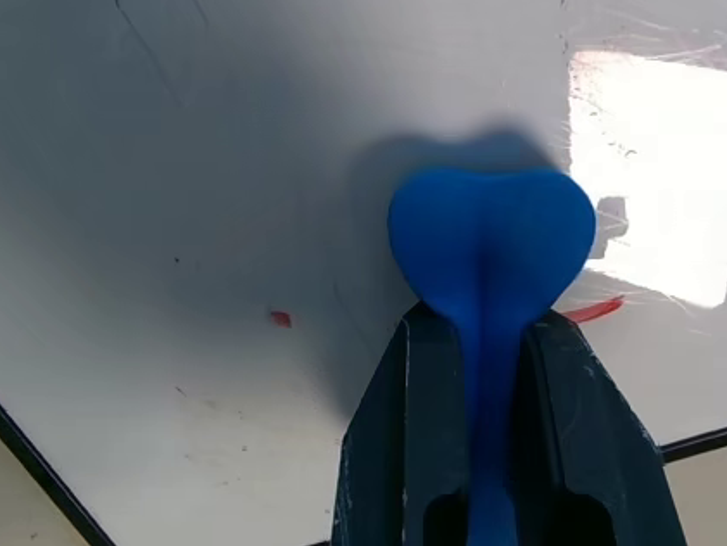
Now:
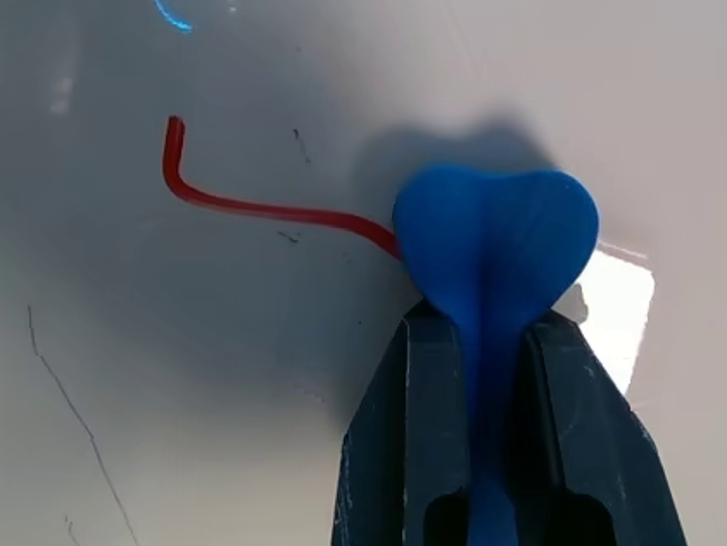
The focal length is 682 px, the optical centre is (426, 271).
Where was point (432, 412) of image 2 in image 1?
on the gripper
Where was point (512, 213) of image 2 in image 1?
moved
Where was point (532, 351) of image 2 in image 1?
on the gripper
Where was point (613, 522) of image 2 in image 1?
on the gripper
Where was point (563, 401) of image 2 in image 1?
on the gripper
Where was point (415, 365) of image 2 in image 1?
on the gripper
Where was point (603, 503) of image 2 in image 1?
on the gripper
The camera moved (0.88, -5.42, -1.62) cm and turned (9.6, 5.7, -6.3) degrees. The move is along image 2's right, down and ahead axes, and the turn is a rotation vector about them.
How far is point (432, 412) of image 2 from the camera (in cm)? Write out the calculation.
Match in image 1: it moves with the camera, so can't triangulate
Depth by eye ≈ 9.1 cm
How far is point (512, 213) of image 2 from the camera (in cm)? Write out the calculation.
Match in image 1: it moved, so can't triangulate
Depth by eye ≈ 11.3 cm
